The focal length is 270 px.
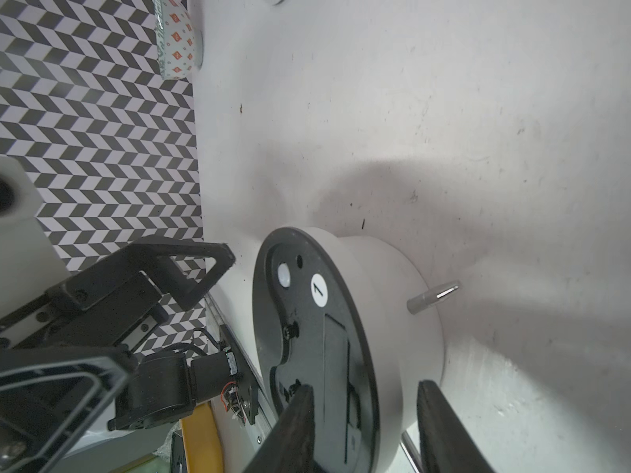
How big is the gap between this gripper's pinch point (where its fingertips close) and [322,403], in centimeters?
1.6

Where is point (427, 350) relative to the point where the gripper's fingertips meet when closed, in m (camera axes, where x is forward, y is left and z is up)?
(0.012, -0.035, 0.010)

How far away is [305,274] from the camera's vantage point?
0.107 metres

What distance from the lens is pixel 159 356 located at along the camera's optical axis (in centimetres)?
40.5

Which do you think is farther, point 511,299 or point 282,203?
point 282,203

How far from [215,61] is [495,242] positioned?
1.530 feet

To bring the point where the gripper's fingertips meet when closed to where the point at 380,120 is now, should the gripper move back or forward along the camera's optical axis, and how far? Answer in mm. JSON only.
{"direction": "forward", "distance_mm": 50}

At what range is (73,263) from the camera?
0.558 meters

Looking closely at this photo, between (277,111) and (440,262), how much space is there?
0.202 m

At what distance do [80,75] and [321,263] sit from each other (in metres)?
0.644

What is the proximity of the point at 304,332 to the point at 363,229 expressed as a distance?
0.226 feet

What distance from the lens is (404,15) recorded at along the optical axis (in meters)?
0.127

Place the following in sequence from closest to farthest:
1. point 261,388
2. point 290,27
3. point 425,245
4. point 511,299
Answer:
point 511,299
point 425,245
point 290,27
point 261,388

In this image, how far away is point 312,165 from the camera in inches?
8.00

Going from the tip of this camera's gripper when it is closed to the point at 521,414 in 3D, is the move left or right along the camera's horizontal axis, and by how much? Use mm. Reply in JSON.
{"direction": "right", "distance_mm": 63}

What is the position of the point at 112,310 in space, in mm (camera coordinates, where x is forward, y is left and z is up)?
(209, 145, -51)

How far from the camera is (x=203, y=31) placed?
0.483m

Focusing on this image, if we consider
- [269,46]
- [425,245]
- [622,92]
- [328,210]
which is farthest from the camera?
[269,46]

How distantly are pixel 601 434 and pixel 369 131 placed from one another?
0.490ft

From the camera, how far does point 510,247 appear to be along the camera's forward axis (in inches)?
3.49

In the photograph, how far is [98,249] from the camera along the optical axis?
22.61 inches

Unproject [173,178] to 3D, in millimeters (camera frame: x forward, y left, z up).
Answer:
(609, 296, 114)

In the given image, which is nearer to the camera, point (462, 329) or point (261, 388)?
point (462, 329)

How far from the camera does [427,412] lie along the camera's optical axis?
0.235 ft

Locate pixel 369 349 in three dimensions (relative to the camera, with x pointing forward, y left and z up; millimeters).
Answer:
(80, -18, -33)

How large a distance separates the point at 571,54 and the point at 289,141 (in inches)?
7.47

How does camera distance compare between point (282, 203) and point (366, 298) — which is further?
point (282, 203)
